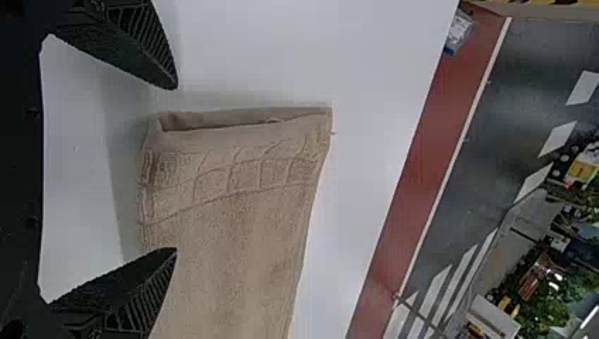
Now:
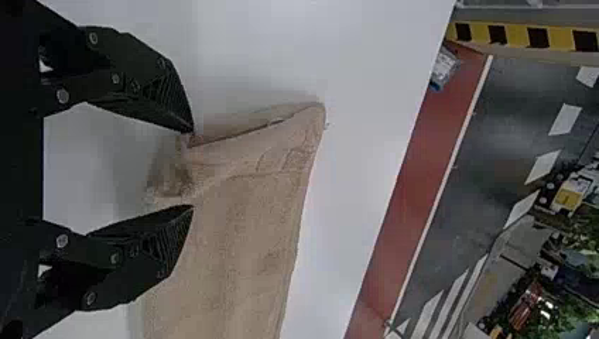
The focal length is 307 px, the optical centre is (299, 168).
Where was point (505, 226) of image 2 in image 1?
[515, 200]
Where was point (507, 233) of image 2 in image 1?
[518, 207]
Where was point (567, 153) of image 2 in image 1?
[584, 124]
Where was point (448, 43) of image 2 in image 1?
[464, 4]
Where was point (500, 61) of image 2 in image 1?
[519, 24]
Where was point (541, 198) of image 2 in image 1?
[554, 171]
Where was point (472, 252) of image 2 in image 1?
[482, 226]
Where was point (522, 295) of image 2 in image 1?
[531, 267]
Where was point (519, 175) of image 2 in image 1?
[532, 148]
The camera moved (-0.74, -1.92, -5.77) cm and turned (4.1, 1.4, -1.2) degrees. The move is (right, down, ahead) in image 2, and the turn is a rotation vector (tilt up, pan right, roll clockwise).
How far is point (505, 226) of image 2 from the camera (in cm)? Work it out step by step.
Same point in image 1: (515, 200)
Lens distortion: small
Corrected for the turn = (515, 200) rotated by (-4.1, -1.4, 1.2) degrees = (505, 226)
Shift in x = 505 - 505 = 0 px, too small to triangulate
Depth ~ 596.2 cm
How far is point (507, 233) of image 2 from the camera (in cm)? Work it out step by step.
Same point in image 1: (518, 207)
Lens distortion: small
Corrected for the turn = (518, 207) rotated by (-4.1, -1.4, 1.2) degrees = (508, 233)
Shift in x = 508 - 507 = 1 px, too small to triangulate
Depth ~ 601.7 cm
